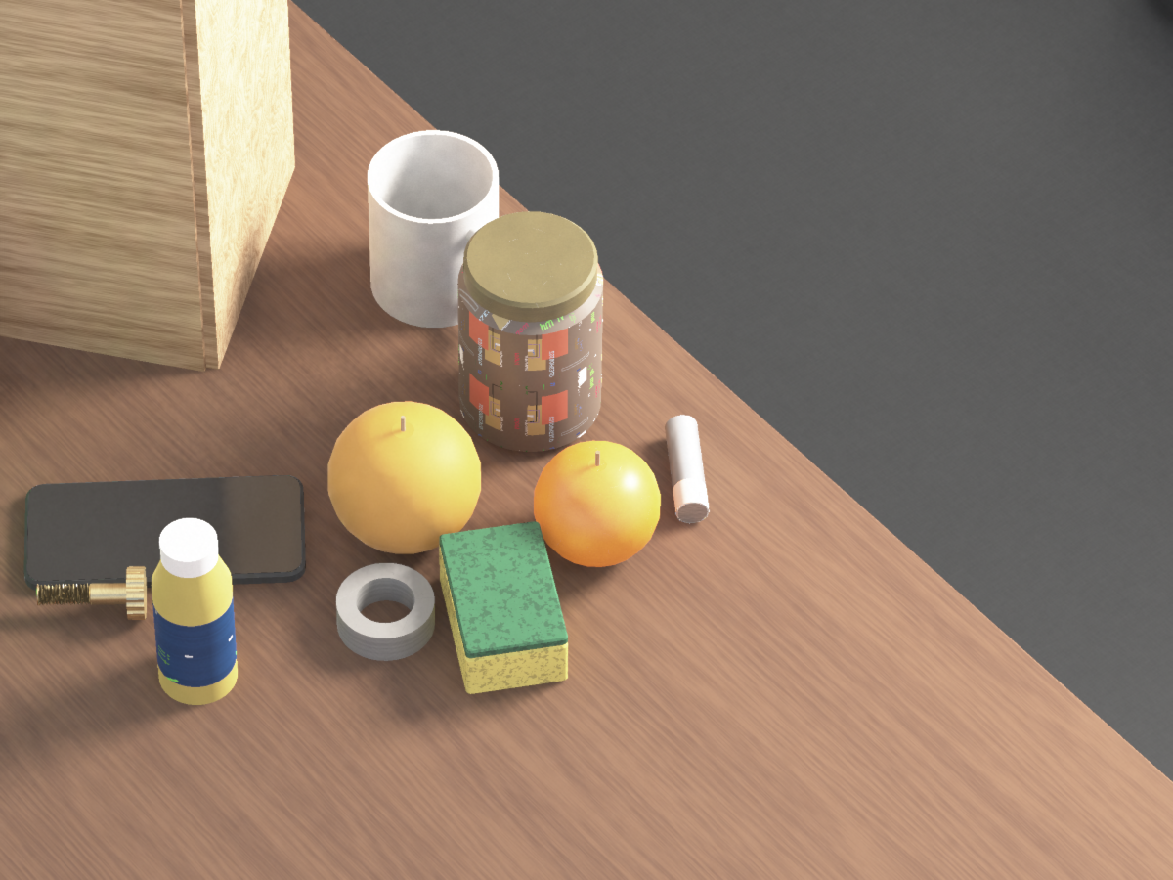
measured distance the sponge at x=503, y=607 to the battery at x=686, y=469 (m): 0.15
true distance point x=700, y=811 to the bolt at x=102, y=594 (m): 0.35
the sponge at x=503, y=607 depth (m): 2.73
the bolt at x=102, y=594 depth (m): 2.75
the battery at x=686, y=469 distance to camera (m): 2.82
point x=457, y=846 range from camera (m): 2.66
